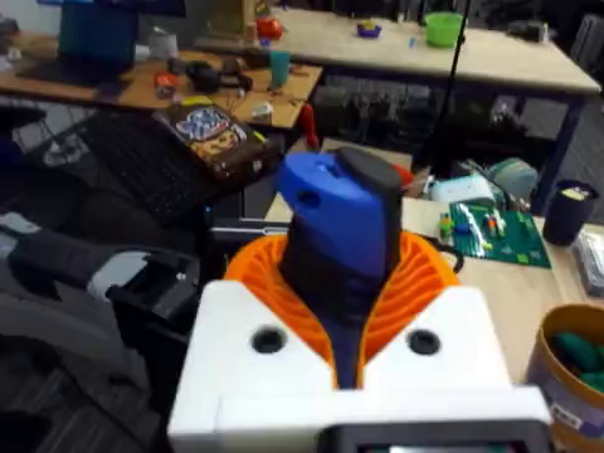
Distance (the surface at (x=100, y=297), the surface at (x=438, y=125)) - 208.3 cm
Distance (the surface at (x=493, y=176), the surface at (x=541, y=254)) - 38.9 cm
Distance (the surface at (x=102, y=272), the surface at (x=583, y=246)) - 74.8 cm
